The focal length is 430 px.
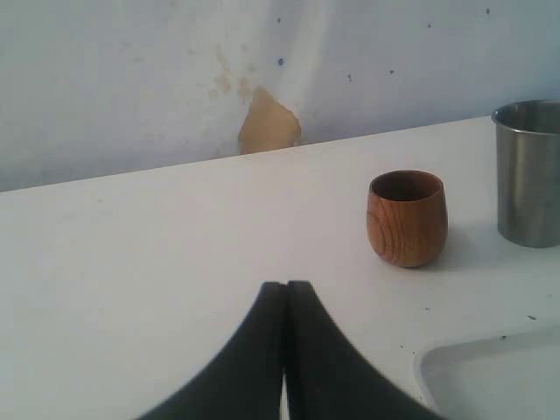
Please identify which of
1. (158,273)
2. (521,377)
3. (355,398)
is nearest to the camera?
(355,398)

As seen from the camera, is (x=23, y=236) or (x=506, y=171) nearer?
(x=506, y=171)

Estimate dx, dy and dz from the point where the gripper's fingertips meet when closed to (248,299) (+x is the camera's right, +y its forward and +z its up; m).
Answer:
(-0.030, 0.288, -0.071)

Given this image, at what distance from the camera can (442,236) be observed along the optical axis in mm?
393

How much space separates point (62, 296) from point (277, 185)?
0.984 ft

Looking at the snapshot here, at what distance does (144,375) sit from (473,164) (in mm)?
480

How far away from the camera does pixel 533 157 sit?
14.32 inches

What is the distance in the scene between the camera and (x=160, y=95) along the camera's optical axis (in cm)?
71.4

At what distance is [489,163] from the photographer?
58.5 cm

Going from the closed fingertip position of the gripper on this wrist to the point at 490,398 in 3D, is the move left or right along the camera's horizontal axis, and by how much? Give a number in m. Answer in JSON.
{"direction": "right", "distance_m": 0.137}

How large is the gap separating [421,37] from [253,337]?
0.712m

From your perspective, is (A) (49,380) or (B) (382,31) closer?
(A) (49,380)

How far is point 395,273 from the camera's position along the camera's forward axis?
0.411 meters

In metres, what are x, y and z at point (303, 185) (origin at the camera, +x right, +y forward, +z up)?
(0.035, 0.600, 0.006)

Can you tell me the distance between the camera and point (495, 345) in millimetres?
316

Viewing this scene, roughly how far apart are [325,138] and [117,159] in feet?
1.213

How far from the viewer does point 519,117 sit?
1.353ft

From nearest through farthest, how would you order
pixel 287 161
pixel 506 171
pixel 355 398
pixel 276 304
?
pixel 355 398 → pixel 276 304 → pixel 506 171 → pixel 287 161

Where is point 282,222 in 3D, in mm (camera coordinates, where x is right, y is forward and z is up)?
(5, 521, -39)

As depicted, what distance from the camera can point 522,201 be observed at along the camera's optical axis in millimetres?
393

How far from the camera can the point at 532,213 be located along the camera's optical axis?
0.394 metres

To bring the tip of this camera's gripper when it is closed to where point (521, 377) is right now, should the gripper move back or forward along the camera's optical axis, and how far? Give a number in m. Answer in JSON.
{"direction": "forward", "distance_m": 0.175}

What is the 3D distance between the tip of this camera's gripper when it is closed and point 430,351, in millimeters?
243

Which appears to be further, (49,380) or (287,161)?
(287,161)

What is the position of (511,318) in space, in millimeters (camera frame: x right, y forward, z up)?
(185, 345, -101)

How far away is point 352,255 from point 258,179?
0.234 m

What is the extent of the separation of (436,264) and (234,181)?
32.9 centimetres
